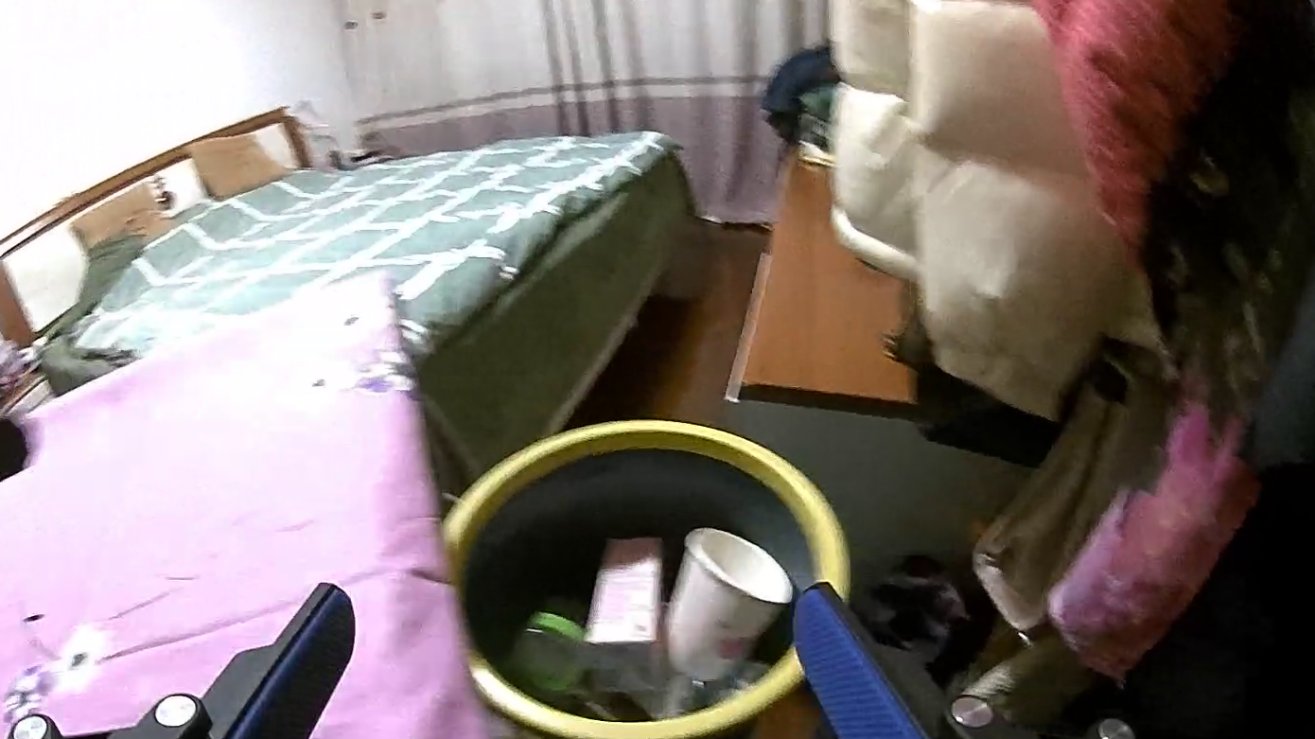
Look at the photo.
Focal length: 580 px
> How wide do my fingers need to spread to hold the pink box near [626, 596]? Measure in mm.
47 mm
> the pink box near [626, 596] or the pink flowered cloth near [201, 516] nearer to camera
the pink flowered cloth
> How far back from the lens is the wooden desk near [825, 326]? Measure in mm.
731 mm
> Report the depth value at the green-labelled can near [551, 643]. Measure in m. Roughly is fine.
0.37 m
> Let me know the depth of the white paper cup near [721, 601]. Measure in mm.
339 mm
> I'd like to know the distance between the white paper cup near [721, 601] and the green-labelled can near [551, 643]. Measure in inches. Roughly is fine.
5 in
